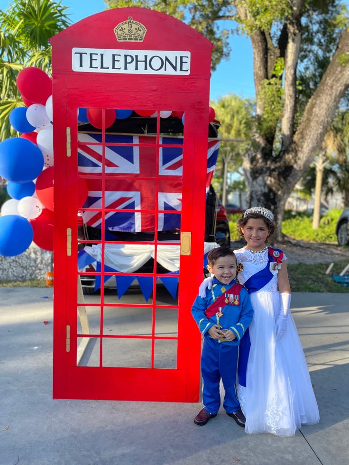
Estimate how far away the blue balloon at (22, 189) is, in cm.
423.0
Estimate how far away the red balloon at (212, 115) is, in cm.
418.0
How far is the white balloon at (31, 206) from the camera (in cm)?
407.4
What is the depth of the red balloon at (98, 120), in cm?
356.6
